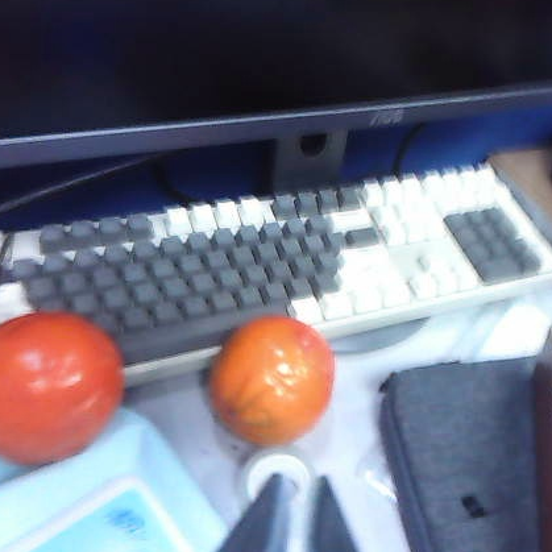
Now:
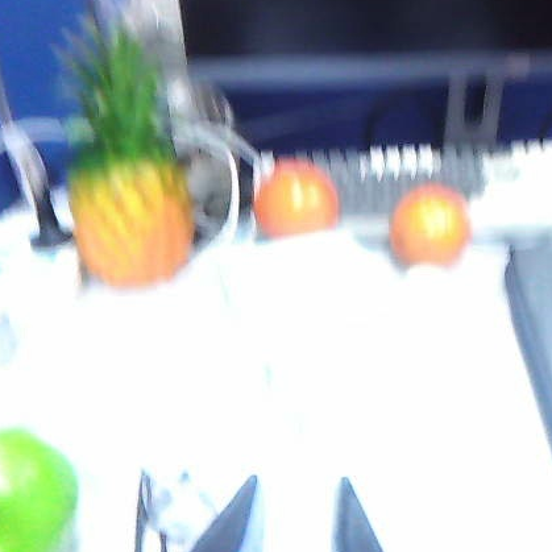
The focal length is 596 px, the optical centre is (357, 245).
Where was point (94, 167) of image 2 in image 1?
out of view
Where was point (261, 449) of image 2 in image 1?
out of view
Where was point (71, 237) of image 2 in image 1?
out of view
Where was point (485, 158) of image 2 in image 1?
[330, 202]
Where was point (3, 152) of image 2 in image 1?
out of view
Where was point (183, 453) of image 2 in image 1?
out of view
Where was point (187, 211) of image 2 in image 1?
out of view
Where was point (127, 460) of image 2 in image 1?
out of view
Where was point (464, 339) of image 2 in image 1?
out of view
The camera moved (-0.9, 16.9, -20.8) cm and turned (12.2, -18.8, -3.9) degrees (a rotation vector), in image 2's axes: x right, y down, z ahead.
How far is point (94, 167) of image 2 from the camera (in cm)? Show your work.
In image 1: out of view, so can't triangulate
Depth ≈ 48.5 cm
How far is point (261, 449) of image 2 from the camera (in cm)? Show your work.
In image 1: out of view, so can't triangulate
Depth ≈ 37.0 cm
